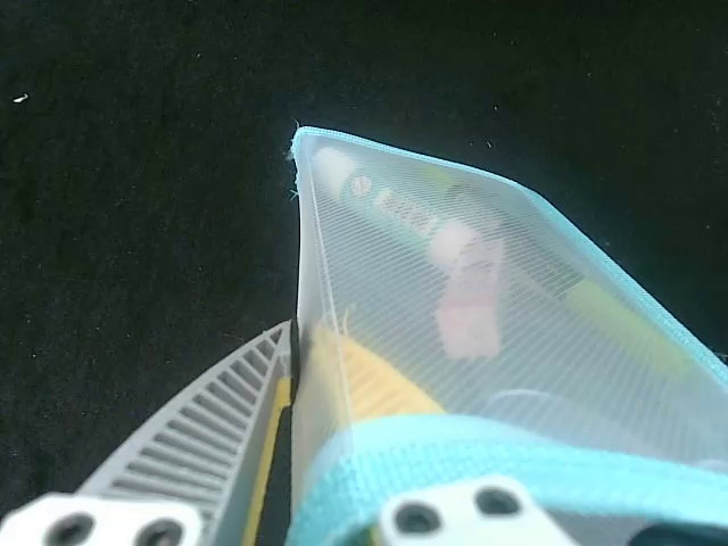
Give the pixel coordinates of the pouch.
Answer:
(455, 341)

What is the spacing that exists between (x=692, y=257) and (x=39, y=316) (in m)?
0.336

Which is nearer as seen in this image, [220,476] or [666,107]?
[220,476]

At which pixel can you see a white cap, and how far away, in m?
(336,171), 0.240 m

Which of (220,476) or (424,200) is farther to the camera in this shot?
(424,200)

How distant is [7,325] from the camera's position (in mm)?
251

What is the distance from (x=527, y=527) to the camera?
0.069 m

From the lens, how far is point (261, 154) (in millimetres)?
265

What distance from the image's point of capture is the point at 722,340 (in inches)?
10.73

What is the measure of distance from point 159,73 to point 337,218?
0.422 ft

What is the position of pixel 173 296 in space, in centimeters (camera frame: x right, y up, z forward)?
(-9.5, -1.3, 25.8)

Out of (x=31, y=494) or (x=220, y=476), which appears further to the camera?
(x=31, y=494)

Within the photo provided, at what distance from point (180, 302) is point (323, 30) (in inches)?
6.27

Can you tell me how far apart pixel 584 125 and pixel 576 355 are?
145 mm

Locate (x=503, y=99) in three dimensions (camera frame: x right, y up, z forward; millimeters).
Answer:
(74, 91, 275)

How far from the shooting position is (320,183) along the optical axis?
23.4 centimetres

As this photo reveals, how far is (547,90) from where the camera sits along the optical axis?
27.6cm

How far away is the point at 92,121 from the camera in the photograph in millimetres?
260

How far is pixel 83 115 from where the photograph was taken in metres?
0.260
